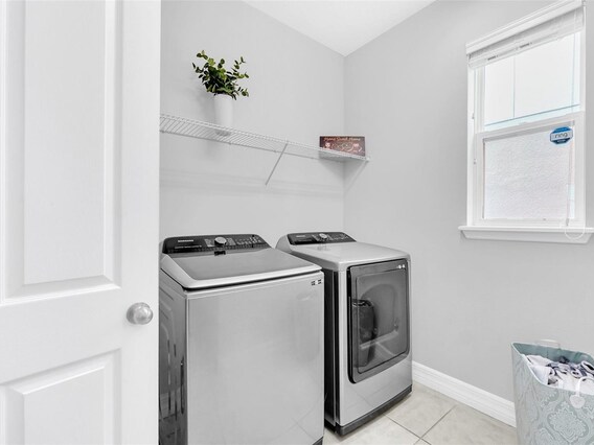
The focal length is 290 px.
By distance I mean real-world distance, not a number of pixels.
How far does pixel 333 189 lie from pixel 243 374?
1.76 m

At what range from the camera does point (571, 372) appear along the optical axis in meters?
1.22

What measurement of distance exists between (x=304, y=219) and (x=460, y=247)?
1.16 m

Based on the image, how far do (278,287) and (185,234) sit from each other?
83cm

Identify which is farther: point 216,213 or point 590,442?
point 216,213

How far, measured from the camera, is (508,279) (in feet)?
5.33

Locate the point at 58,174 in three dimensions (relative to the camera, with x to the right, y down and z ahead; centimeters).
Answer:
(-62, -12, 76)

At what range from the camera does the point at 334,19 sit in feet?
7.14

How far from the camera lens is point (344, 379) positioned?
1.55 m

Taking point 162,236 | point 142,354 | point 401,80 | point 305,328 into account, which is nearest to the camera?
point 142,354

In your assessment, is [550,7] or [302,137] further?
[302,137]

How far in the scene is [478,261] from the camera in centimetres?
175

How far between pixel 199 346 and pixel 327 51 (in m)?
2.54

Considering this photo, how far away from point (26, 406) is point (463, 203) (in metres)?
2.15

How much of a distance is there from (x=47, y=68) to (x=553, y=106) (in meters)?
2.19

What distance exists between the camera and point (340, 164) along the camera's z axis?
8.60 ft

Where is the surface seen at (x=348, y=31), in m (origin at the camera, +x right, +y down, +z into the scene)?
(0.42, -1.55, 2.31)

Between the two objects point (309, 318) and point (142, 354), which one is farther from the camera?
point (309, 318)

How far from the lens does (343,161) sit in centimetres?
260

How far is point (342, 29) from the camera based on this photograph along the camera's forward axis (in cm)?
229

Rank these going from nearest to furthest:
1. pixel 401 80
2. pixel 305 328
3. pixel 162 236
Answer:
pixel 305 328, pixel 162 236, pixel 401 80

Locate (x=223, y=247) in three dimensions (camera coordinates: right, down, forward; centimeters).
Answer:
(-43, 15, 171)

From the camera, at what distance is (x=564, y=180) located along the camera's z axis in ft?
4.79
